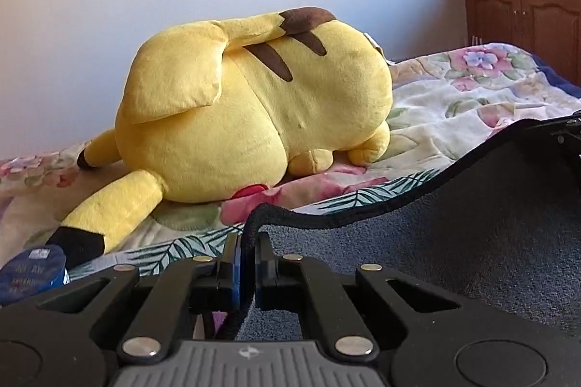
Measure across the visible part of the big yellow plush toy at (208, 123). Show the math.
Real span ≈ 22.4 cm
Edge pixels: (175, 26), (233, 196)
Span in pixels = √((233 - 175)² + (196 - 26)²) = 180 px
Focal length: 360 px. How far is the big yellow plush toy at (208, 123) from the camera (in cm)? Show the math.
Distance = focal length · real span / span in pixels = 360 · 22.4 / 180 = 44.8 cm
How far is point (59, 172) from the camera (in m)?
0.604
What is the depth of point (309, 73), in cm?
44.6
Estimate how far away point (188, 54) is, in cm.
40.1
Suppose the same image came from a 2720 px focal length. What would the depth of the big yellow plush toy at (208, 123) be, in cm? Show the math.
Distance = focal length · real span / span in pixels = 2720 · 22.4 / 180 = 338.5 cm
